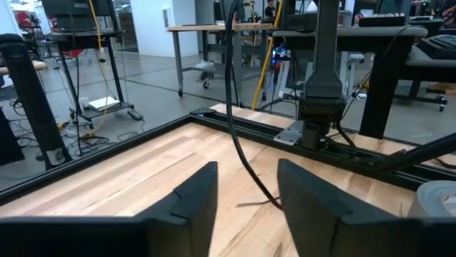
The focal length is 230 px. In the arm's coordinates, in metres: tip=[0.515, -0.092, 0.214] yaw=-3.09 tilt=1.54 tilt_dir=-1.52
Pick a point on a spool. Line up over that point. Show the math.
Spool: pixel (434, 203)
Where the gripper would land: below the picture
Offset right in the picture ≈ 0.265 m
Offset up in the picture ≈ 0.153 m
Picture right, in the arm's axes = (cos(yaw), sin(yaw)) = (cos(-3.09), sin(-3.09)) = (-0.999, -0.052)
Picture up, in the arm's axes = (-sin(yaw), cos(yaw)) = (0.052, -0.999)
Move = offset right * picture right + offset up * picture up = 0.265 * (-0.999, -0.052) + 0.153 * (0.052, -0.999) = (-0.257, -0.167) m
New position = tip + move = (0.515, -0.092) + (-0.257, -0.167) = (0.258, -0.259) m
Length of the move = sqrt((-0.257)^2 + (-0.167)^2) = 0.306 m
Lined up before the move (within 0.02 m)? 0.306 >= 0.02, so no
